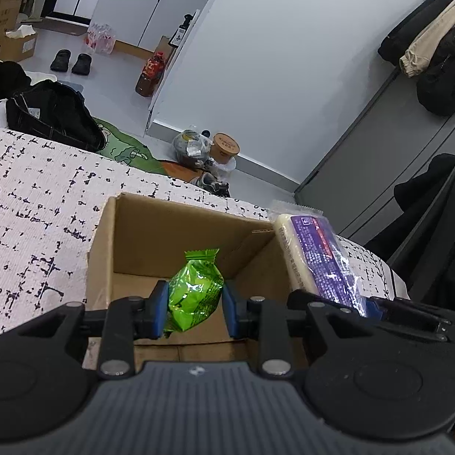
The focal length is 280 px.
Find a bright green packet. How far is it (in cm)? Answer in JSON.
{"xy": [193, 290], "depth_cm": 14.2}
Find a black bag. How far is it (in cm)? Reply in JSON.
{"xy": [50, 110], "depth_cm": 76.7}
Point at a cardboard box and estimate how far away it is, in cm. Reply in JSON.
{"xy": [142, 238], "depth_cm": 22.1}
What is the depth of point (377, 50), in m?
0.93
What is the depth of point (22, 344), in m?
0.06
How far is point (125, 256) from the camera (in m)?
0.23
